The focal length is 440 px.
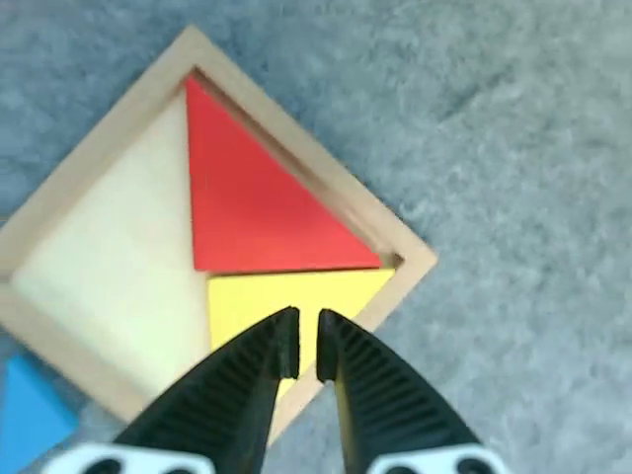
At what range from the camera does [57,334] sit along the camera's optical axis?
0.155 meters

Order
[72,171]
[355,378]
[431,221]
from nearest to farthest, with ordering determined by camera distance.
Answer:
[355,378] → [72,171] → [431,221]

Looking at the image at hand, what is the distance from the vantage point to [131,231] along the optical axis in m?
0.163

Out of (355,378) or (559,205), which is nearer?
(355,378)

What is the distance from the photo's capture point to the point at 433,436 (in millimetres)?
82

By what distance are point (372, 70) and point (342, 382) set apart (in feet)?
0.391

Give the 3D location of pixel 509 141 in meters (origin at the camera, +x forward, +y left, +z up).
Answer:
(0.177, -0.072, 0.038)

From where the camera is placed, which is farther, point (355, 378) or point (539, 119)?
point (539, 119)

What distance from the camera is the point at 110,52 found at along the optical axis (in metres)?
0.160

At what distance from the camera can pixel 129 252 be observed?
0.163 metres

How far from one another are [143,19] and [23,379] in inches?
5.30

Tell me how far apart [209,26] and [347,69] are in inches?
2.07

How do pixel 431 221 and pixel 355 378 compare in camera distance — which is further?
pixel 431 221

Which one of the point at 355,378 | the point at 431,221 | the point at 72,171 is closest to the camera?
the point at 355,378

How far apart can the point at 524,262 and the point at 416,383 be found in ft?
0.345

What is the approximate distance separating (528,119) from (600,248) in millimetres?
61

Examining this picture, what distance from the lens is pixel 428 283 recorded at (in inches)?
6.97

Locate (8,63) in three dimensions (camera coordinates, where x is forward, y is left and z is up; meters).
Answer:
(0.157, 0.114, 0.062)

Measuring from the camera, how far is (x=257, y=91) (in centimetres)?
15.9

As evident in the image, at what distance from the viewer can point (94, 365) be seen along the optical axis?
157mm

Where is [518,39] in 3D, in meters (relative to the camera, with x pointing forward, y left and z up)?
(0.175, -0.075, 0.078)

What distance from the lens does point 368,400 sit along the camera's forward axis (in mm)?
93
